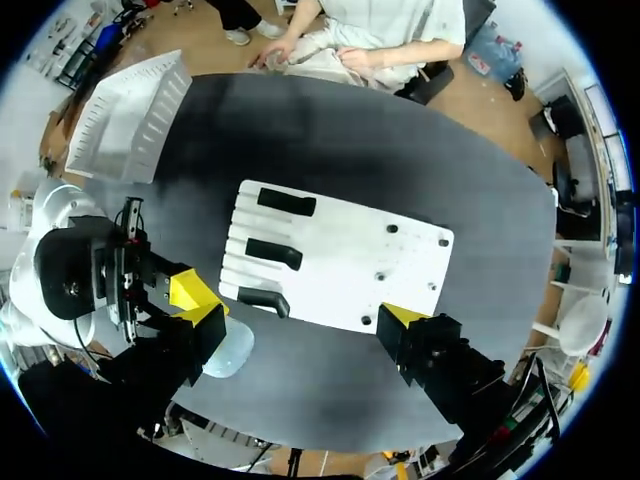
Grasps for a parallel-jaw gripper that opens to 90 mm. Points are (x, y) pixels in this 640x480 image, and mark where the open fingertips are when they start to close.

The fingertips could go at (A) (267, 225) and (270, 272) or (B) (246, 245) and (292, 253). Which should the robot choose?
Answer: A

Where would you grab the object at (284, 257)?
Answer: [[272, 269], [280, 234]]

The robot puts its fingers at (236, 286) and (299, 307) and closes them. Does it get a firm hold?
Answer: Yes

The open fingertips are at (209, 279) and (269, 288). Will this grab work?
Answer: No

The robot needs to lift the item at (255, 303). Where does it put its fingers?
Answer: [[263, 312], [269, 282]]

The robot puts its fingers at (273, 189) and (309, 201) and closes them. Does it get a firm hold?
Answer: No

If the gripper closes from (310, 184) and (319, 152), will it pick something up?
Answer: No

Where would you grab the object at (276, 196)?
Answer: [[283, 221], [293, 187]]

